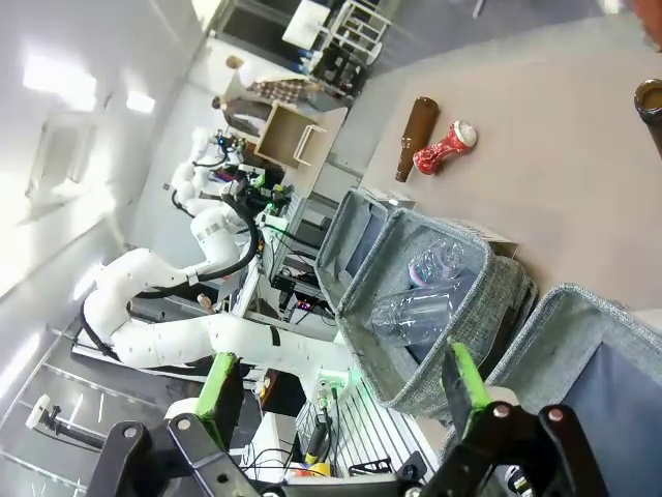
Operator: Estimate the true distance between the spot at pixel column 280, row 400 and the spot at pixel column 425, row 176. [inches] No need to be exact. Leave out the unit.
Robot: 75
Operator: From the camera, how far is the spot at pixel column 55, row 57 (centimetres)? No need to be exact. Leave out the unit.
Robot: 181
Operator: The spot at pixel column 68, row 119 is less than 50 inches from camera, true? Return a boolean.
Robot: false
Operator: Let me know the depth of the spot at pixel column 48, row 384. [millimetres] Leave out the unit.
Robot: 2905
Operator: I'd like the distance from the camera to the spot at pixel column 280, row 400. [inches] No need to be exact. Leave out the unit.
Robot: 88
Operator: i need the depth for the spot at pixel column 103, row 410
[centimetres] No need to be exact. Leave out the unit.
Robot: 323
